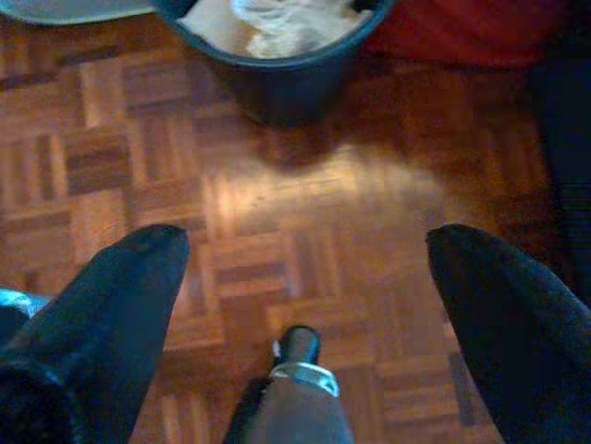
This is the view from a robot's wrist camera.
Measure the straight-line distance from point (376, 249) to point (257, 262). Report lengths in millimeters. 203 mm
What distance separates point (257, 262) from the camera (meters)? 0.623 m
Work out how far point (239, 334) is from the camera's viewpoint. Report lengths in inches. 24.1 in
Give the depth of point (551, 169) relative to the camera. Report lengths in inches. 23.0 in
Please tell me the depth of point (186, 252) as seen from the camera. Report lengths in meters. 0.102 m
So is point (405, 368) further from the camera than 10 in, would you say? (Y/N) Y
